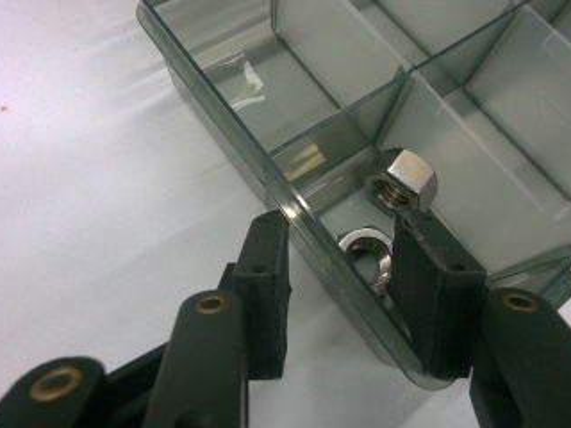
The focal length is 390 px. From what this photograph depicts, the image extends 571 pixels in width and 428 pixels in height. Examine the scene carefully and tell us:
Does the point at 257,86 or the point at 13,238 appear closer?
the point at 13,238

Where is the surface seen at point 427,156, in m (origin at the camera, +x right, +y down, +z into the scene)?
(0.044, -0.018, 0.118)

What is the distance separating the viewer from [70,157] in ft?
0.449

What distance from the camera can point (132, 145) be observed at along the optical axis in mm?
140

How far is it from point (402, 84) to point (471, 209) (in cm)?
4.3

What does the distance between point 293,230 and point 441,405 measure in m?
0.070

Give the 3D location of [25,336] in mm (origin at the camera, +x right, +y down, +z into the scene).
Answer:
(-76, 36, 117)

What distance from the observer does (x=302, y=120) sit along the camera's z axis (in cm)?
14.5

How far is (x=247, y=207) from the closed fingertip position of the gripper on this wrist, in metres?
0.038

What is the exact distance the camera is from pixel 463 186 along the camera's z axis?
11.2 cm

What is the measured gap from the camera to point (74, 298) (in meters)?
0.121

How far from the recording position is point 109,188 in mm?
134

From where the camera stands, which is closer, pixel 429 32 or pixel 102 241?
pixel 102 241

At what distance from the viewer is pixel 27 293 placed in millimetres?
122

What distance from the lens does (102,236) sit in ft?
0.420

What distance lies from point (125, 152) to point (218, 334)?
0.100 metres

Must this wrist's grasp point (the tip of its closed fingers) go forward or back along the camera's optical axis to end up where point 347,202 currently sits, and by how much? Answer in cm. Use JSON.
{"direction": "forward", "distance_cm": 2.2}

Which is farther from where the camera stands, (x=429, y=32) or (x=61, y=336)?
(x=429, y=32)

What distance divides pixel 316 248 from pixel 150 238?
0.062m

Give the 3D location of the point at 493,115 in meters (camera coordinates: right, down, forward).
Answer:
(0.082, -0.039, 0.147)

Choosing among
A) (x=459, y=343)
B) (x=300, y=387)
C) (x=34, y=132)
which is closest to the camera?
(x=459, y=343)

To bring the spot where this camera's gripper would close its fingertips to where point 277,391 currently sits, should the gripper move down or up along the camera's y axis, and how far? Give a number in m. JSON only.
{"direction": "down", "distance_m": 0.045}

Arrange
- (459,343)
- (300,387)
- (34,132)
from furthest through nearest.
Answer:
(34,132)
(300,387)
(459,343)

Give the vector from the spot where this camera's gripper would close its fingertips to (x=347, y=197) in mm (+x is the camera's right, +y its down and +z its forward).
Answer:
(5, -14, 22)

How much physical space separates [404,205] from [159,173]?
0.083 m

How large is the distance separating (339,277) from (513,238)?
5.5cm

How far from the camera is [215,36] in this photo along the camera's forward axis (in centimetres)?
15.5
